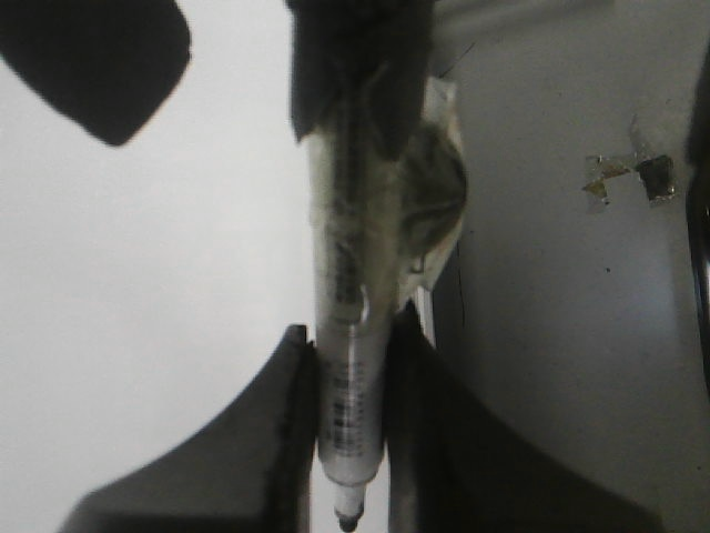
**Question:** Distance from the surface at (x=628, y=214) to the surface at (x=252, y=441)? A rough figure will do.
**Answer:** About 922 millimetres, straight-line.

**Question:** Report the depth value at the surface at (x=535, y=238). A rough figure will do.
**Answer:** The camera is 939 millimetres from the surface at (x=535, y=238).

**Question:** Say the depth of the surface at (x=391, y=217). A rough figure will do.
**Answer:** It's about 92 millimetres away.

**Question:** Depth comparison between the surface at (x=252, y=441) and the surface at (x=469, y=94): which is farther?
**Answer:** The surface at (x=469, y=94) sits farther back.

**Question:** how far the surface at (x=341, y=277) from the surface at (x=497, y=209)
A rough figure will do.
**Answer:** That's roughly 914 millimetres.

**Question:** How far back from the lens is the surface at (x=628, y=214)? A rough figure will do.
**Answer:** Roughly 875 millimetres from the viewpoint.

